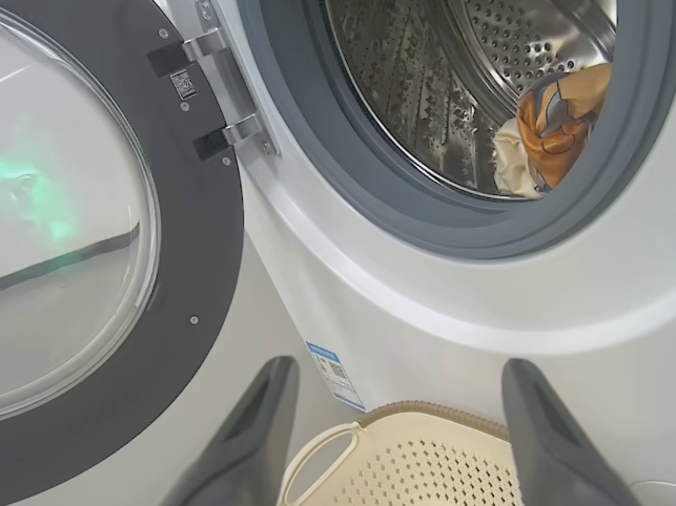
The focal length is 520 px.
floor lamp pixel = No floor lamp visible.
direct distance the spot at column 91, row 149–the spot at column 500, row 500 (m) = 0.480
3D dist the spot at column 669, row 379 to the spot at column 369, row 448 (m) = 0.302
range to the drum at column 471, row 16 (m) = 0.697
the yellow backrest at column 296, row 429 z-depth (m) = Not in this picture.
